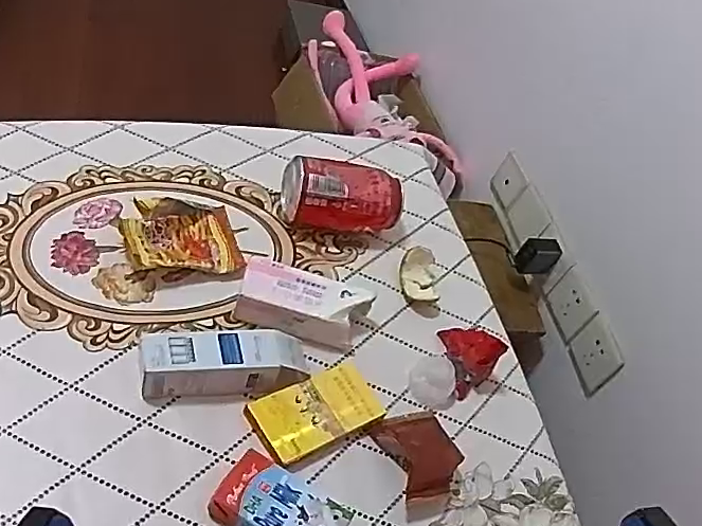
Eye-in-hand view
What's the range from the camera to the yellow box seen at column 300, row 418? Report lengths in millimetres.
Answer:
It's 479 mm away.
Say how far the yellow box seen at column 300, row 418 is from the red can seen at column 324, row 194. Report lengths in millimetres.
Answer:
It's about 211 mm.
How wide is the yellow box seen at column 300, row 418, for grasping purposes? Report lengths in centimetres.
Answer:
Maybe 5.2 cm.
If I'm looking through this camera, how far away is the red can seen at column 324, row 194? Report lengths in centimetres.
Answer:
Approximately 57.6 cm.
